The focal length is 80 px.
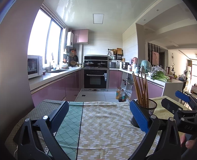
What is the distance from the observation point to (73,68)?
75.59 inches

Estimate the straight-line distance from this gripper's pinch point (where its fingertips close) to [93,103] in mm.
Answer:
286

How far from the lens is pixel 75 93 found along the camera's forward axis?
5.680 feet

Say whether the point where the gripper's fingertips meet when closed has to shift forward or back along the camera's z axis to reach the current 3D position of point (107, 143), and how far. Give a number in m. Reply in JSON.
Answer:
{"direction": "forward", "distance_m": 0.038}

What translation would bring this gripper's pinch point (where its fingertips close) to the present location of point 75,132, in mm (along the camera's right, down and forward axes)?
(-83, 148, 73)

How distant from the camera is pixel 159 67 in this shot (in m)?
1.003

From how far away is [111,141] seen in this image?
17.4 cm

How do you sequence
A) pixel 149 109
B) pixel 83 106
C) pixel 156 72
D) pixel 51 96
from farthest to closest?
pixel 156 72 → pixel 51 96 → pixel 83 106 → pixel 149 109

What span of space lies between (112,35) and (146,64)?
1.952 metres

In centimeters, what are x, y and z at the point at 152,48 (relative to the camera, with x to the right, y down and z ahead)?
(270.7, -159.3, 288.2)

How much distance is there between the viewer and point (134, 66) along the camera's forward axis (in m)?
1.779

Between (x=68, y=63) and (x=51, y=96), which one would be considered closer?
(x=51, y=96)

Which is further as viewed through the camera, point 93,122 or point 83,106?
point 83,106

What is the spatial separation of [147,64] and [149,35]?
6.342 ft

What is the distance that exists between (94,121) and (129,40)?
2.590m

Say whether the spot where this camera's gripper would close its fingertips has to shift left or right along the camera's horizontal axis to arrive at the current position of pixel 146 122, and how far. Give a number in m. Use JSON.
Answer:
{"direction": "right", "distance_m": 0.048}

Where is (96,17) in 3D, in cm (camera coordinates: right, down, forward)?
(-7.4, -174.9, 161.3)

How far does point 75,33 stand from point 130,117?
3.022 metres

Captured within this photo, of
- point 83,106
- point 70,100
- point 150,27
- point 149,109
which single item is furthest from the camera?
point 150,27

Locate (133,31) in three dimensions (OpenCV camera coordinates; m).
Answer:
(1.017, -1.454, 1.764)

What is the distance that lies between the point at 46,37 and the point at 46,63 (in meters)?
0.643

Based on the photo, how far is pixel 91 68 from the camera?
2421 millimetres

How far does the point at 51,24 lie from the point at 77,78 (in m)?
1.719

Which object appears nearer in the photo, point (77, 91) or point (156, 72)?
point (156, 72)

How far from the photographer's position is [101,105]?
1.276 ft

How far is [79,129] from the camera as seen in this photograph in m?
0.224

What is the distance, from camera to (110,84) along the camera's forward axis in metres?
2.561
